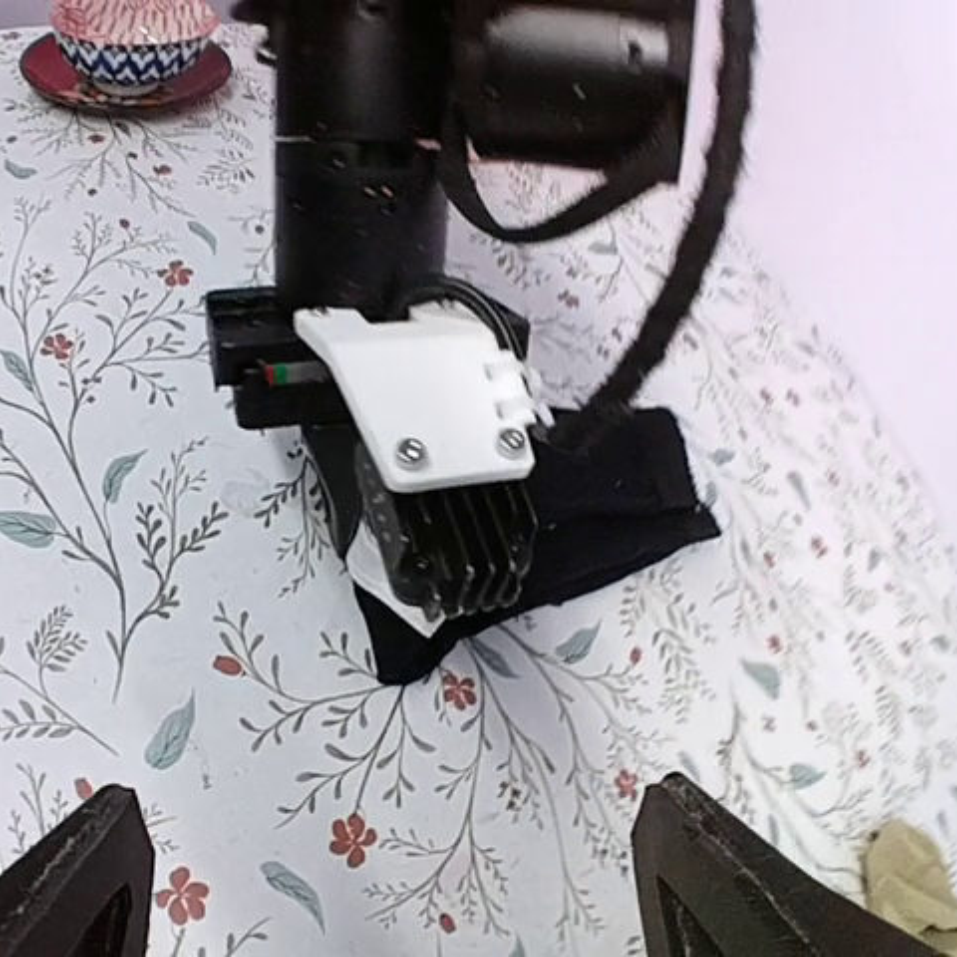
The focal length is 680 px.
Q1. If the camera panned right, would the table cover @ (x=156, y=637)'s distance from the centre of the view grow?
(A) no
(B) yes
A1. B

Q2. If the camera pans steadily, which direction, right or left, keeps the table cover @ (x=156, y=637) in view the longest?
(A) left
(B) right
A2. A

